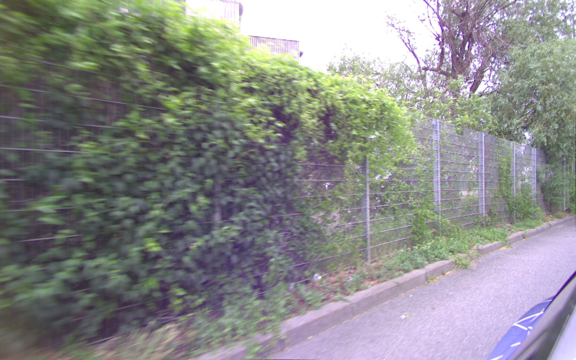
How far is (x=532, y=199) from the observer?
1001 centimetres

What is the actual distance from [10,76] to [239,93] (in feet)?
5.55

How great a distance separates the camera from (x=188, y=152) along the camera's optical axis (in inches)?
107

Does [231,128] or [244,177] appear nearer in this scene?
[231,128]

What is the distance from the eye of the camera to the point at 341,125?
3.97m

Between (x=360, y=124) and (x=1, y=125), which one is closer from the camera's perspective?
(x=1, y=125)

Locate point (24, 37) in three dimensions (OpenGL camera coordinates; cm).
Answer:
(-175, 90, -200)

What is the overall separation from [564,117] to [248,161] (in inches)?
546

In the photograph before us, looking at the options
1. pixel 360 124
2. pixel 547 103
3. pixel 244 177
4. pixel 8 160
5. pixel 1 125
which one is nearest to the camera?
pixel 1 125

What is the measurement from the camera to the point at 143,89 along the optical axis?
101 inches

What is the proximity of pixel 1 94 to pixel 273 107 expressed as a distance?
2.24 metres

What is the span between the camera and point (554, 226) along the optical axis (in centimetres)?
951

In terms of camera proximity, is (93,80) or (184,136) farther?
(184,136)

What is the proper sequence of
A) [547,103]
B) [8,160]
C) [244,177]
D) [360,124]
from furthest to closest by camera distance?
[547,103] > [360,124] > [244,177] > [8,160]

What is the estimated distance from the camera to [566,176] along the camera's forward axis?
38.0ft

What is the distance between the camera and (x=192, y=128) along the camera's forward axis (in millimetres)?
2667

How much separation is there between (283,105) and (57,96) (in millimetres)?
1998

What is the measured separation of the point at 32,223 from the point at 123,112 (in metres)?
1.06

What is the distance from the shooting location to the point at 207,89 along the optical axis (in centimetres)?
275

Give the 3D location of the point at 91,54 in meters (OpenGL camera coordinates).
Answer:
(-1.39, 0.85, -2.15)

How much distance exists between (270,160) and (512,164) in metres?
9.21

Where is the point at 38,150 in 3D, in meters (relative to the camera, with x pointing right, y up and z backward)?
(-1.79, 0.18, -2.16)

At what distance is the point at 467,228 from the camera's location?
721 cm
